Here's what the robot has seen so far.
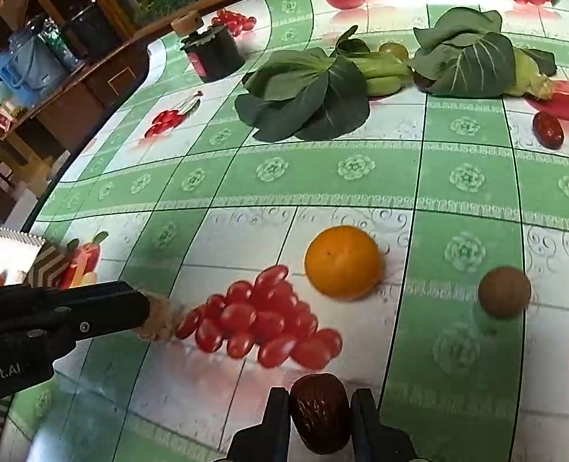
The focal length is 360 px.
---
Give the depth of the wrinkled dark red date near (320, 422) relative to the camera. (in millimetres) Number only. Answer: 101
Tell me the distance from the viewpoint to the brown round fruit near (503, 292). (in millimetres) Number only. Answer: 123
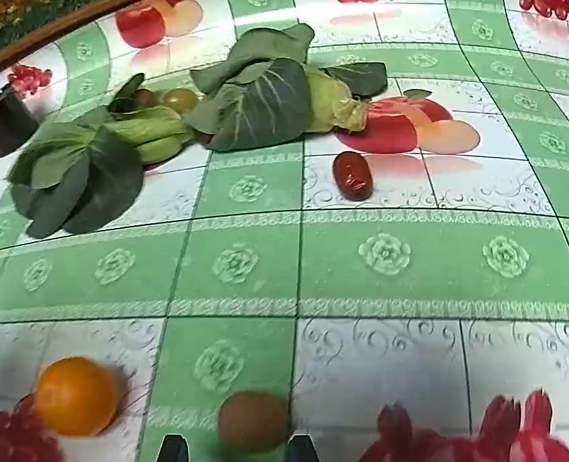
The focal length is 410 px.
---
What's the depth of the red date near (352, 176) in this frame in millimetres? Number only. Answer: 201
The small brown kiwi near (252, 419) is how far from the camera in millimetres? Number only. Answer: 122
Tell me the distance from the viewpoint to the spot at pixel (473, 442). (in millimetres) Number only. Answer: 123
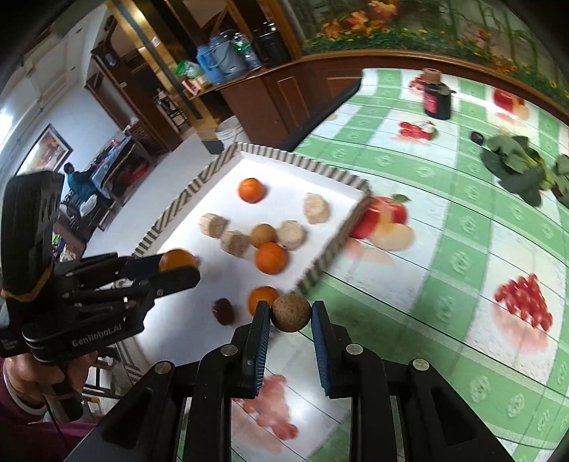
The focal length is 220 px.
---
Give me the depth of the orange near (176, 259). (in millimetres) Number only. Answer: 166
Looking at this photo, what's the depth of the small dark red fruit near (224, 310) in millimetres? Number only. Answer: 204
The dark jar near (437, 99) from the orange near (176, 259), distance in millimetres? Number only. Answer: 438
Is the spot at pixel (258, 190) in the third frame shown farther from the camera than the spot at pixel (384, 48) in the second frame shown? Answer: no
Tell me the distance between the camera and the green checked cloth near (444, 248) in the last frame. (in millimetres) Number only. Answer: 174
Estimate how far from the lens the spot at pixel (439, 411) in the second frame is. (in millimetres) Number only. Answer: 132
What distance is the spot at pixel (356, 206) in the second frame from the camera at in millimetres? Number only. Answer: 205
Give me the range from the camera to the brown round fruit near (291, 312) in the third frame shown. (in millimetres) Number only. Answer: 112
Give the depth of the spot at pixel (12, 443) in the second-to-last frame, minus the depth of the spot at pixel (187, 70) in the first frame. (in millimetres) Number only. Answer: -329
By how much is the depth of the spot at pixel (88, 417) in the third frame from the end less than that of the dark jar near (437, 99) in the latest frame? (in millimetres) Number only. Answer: 52
